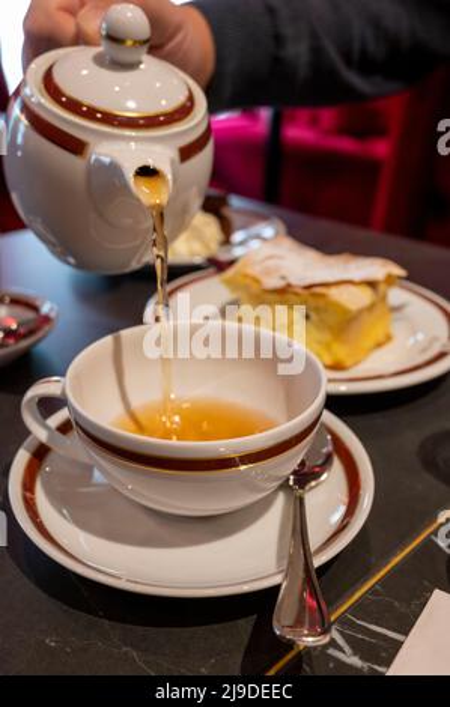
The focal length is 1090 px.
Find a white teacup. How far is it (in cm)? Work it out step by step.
Pixel: (182, 462)
Edges: (23, 411), (315, 426)
Span in the image = √((315 - 23)² + (426 - 411)²) = 292 px
Physical span ≈ 12.1 cm
Depth = focal length × physical span / span in the image = 1090 × 12.1 / 292 = 45.2 cm
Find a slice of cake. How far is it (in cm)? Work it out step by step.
Pixel: (322, 297)
Edges: (237, 262), (390, 325)
Span in the image = √((390 - 237)² + (325 - 262)²) = 165 px
Physical span ≈ 9.9 cm
Depth = focal length × physical span / span in the image = 1090 × 9.9 / 165 = 65.4 cm
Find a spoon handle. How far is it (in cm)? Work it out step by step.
Pixel: (301, 588)
Edges: (297, 491), (303, 644)
Span in the image = √((303 - 297)² + (644 - 491)²) = 153 px
Physical span ≈ 5.8 cm
Depth = focal length × physical span / span in the image = 1090 × 5.8 / 153 = 41.3 cm
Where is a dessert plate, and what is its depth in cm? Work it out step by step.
Pixel: (181, 540)
Edges: (15, 516), (361, 525)
Span in the image = √((361 - 15)² + (525 - 516)²) = 346 px
Physical span ≈ 14.7 cm
Depth = focal length × physical span / span in the image = 1090 × 14.7 / 346 = 46.3 cm
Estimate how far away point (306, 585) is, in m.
0.416
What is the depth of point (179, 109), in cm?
51.8
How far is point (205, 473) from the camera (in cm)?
43.1
